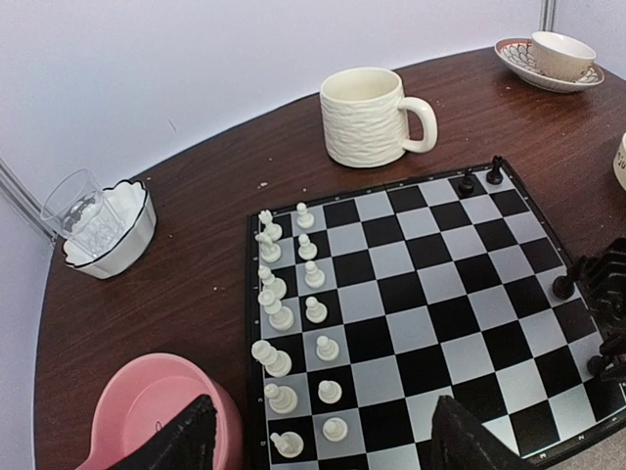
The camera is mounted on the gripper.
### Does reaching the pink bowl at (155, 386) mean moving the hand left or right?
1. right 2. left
2

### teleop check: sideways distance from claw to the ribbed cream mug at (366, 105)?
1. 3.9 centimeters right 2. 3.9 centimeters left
1

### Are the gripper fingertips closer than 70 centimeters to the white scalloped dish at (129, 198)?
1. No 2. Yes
2

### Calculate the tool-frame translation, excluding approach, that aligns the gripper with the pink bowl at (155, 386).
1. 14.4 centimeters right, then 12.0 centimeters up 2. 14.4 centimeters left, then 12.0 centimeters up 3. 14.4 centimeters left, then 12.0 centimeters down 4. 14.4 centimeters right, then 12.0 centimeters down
3

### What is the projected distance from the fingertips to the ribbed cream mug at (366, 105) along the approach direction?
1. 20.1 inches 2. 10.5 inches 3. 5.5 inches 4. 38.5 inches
2

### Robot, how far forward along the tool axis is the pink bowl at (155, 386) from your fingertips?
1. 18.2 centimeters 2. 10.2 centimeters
2

